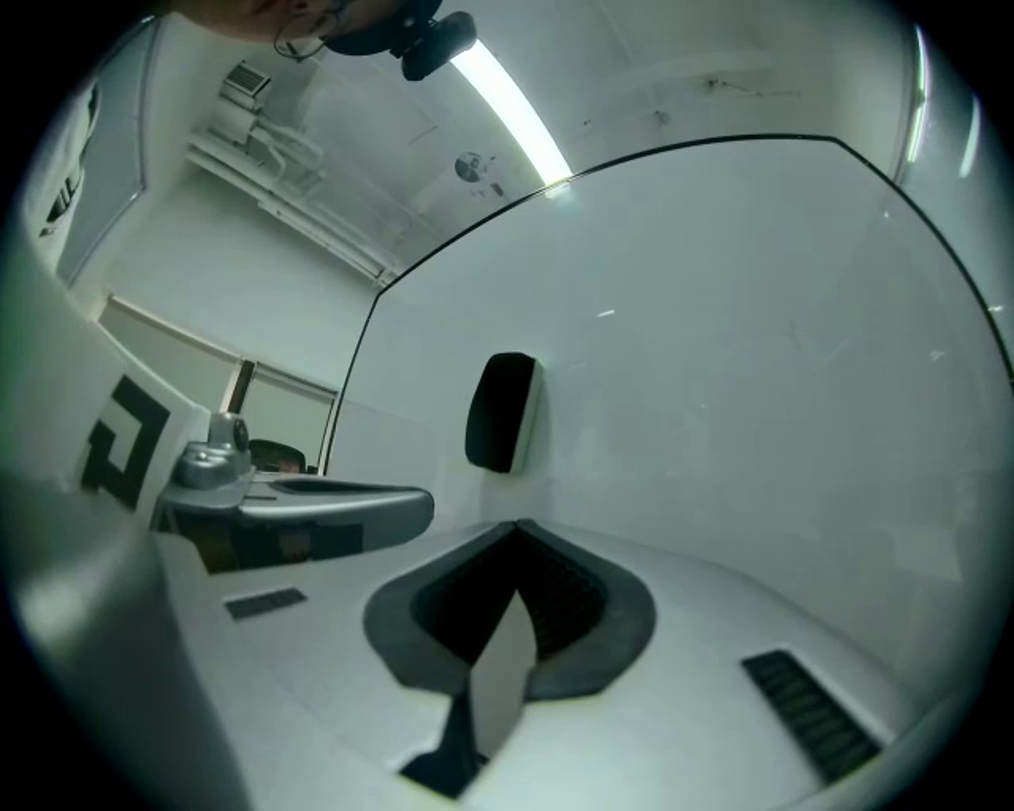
how far away is the eraser at pixel [504, 412] from the camera in this shot
=> 215 mm
width of the eraser at pixel [504, 412]?
=> 65 mm
how long is the thing, the eraser at pixel [504, 412]
=> 111 mm
